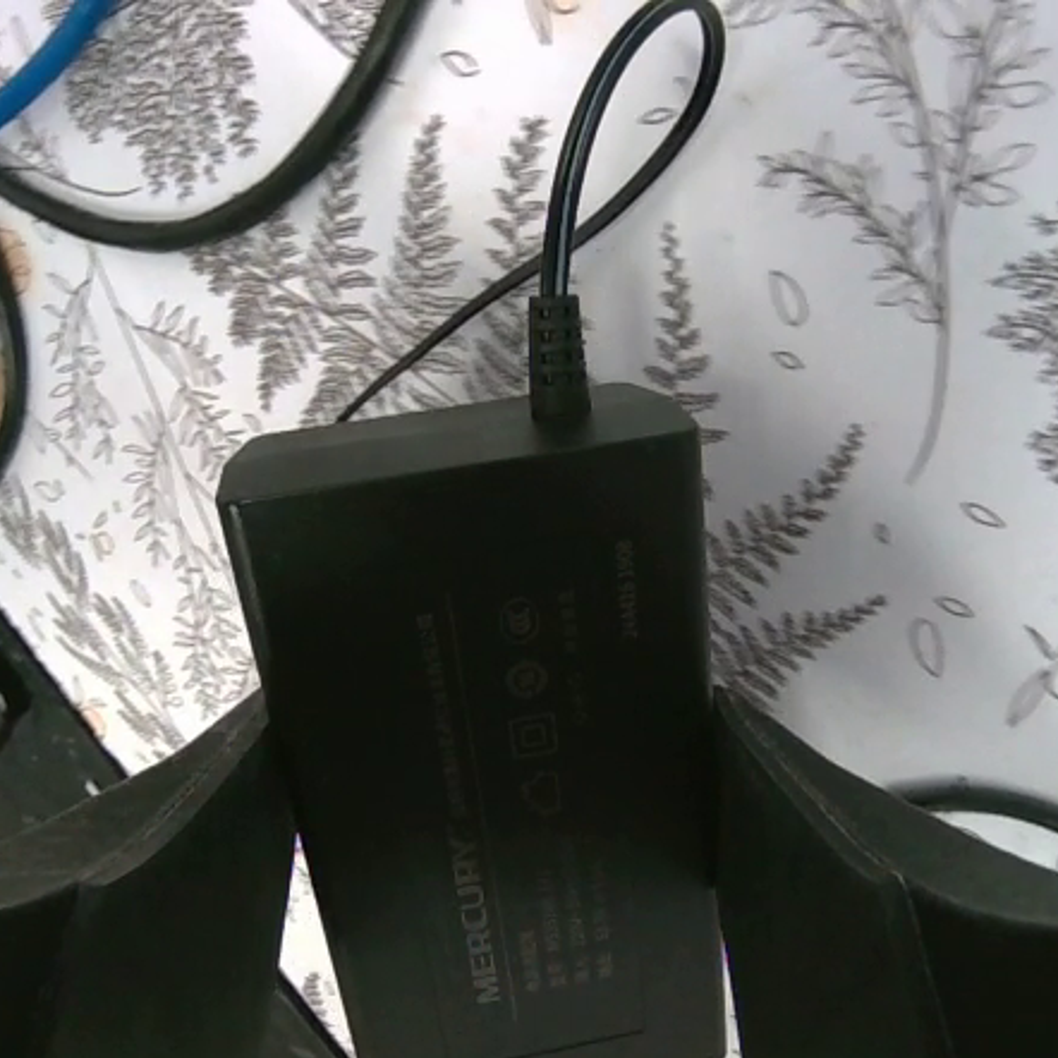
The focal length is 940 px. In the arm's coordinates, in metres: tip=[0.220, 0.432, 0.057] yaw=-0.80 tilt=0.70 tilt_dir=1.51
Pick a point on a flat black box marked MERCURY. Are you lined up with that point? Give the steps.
Flat black box marked MERCURY: pixel (472, 719)
Going straight down, the gripper lands at: (511, 705)
Offset right in the image ~ 0.010 m (measured parallel to the ground, though from here the point appears left of the landing spot)
Offset up in the image ~ 0.013 m
Image right, in the arm's axes = (cos(yaw), sin(yaw)) = (cos(-0.80), sin(-0.80)) = (0.697, -0.717)
Image up, in the arm's axes = (-sin(yaw), cos(yaw)) = (0.717, 0.697)
Move = offset right * image right + offset up * image up = 0.010 * (0.697, -0.717) + 0.013 * (0.717, 0.697) = (0.016, 0.002) m
New position = tip + move = (0.220, 0.432) + (0.016, 0.002) = (0.236, 0.434) m
Distance to move = sqrt(0.016**2 + 0.002**2) = 0.016 m
Lined up (within 0.02 m)? 0.016 < 0.02, so yes
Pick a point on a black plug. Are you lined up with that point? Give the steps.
Black plug: pixel (556, 360)
Going straight down, the gripper lands at: (511, 705)
Offset right in the image ~ 0.011 m
Offset up in the image ~ 0.055 m
Image right, in the arm's axes = (cos(yaw), sin(yaw)) = (cos(-0.80), sin(-0.80)) = (0.697, -0.717)
Image up, in the arm's axes = (-sin(yaw), cos(yaw)) = (0.717, 0.697)
Move = offset right * image right + offset up * image up = 0.011 * (0.697, -0.717) + 0.055 * (0.717, 0.697) = (0.047, 0.030) m
New position = tip + move = (0.220, 0.432) + (0.047, 0.030) = (0.267, 0.462) m
Distance to move = sqrt(0.047**2 + 0.030**2) = 0.056 m
Lined up (within 0.02 m)? 0.056 >= 0.02, so no
